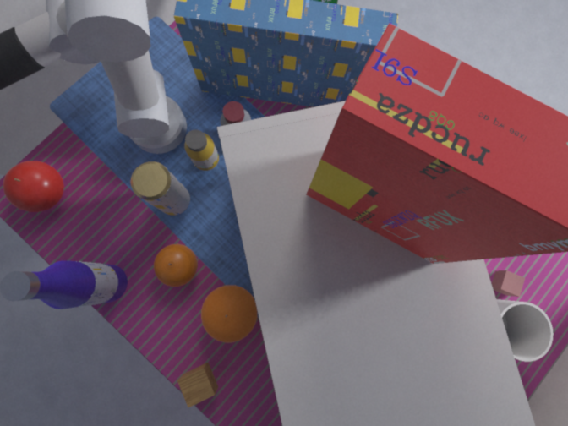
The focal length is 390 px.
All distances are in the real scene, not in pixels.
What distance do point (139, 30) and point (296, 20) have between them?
0.696 feet

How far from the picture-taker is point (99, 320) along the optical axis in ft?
4.31

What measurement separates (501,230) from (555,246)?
30mm

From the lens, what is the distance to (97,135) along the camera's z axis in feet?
2.20

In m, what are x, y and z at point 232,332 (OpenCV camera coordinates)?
(-0.073, 0.169, 0.555)

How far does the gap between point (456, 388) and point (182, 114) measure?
54.6 cm

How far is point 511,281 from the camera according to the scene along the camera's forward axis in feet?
2.03

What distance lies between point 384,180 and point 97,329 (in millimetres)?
1310

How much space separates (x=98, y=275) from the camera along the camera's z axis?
0.53m

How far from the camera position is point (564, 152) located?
0.21 meters

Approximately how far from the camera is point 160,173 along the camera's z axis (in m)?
0.53

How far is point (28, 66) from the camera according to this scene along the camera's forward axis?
53.2 centimetres

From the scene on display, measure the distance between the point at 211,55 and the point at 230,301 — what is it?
35.6 centimetres

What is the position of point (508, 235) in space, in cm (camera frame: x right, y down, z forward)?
(14.5, 1.4, 25.0)

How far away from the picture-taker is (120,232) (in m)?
0.64

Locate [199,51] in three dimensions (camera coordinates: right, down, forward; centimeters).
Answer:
(-12.0, -23.2, 56.2)

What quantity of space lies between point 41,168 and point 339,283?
48.3cm

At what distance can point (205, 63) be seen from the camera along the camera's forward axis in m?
0.59
